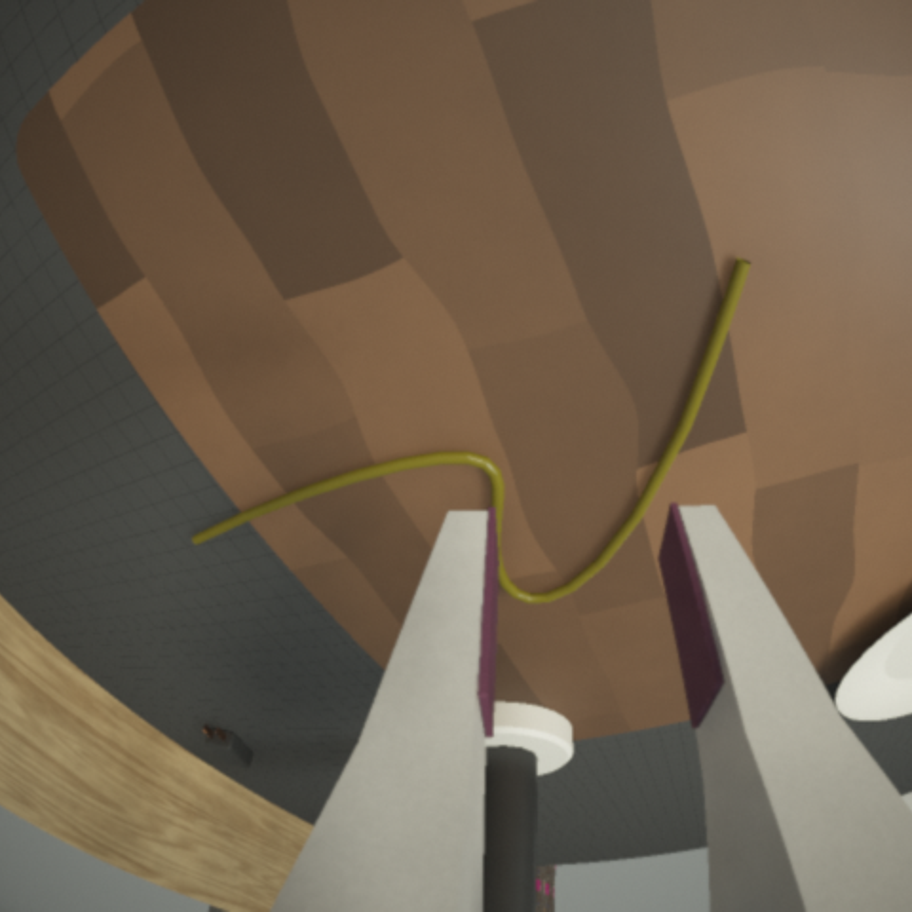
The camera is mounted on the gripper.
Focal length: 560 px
### By how much should the gripper move forward to bring its tips level with the charger?
About 7.7 centimeters.

### Which direction and how far sideways to align the fingertips with the charger?
24.8 centimeters to the left.

### What's the approach distance from the fingertips to the spot at pixel (436, 517)?
About 9.0 centimeters.

### How far does the hand need to go straight ahead to be even with the spot at pixel (175, 398)?
About 9.4 centimeters.

### Determine the left-right offset of the spot at pixel (436, 517) from the fingertips.
4.4 centimeters to the left.

